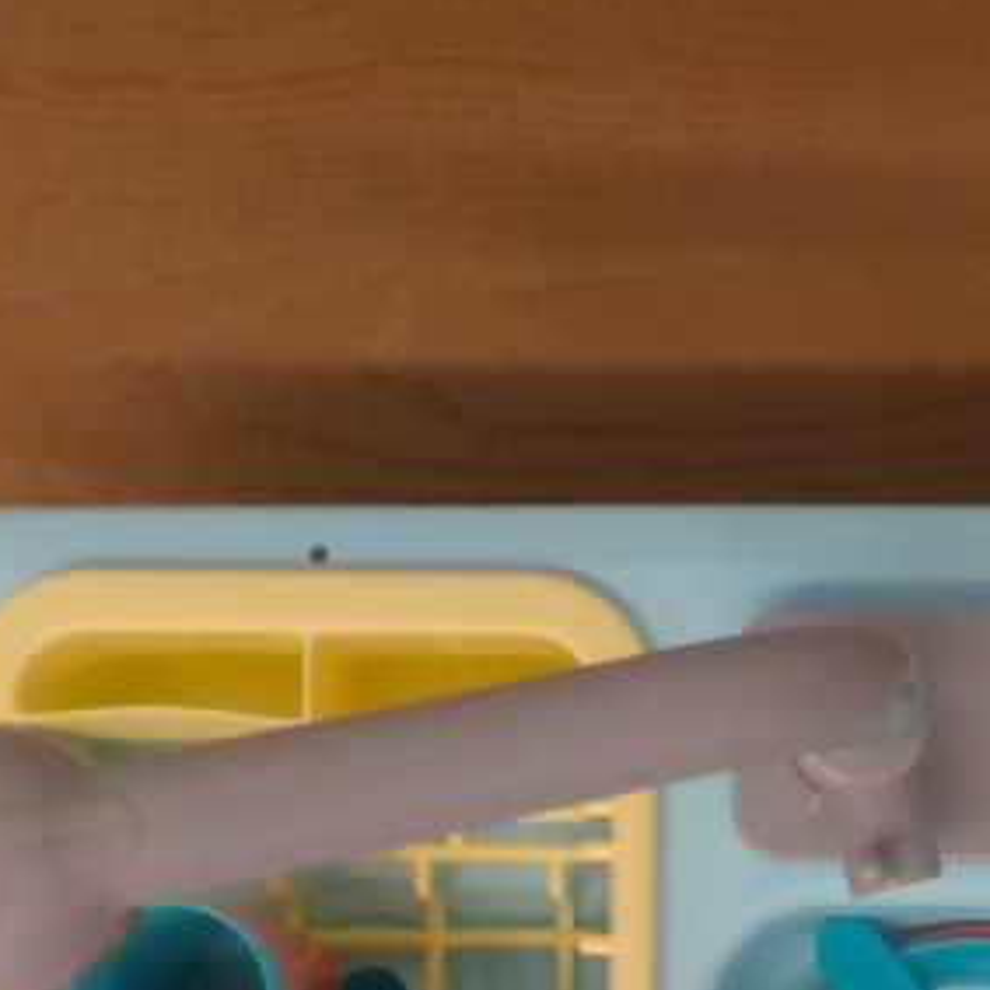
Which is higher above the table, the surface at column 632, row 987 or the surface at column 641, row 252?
The surface at column 632, row 987.
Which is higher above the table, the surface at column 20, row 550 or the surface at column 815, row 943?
The surface at column 20, row 550.
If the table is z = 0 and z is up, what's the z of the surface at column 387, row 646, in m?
Approximately 0.10 m.
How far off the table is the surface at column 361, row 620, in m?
Approximately 0.11 m.
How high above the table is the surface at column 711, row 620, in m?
Approximately 0.10 m.
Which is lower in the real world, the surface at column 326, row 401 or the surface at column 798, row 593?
The surface at column 326, row 401.
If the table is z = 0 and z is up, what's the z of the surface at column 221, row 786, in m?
Approximately 0.28 m.
